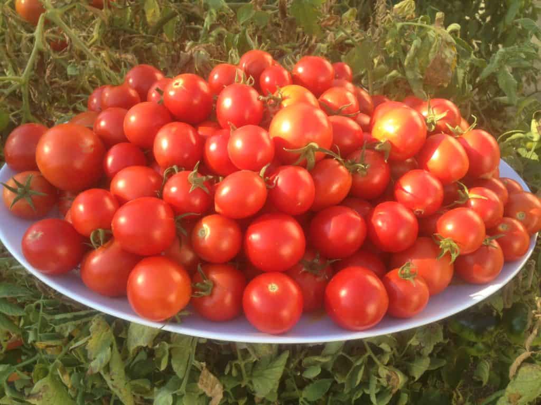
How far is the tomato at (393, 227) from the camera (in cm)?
32.3
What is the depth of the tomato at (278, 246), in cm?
30.4
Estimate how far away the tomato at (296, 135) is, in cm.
32.6
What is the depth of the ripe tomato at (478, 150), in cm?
36.9
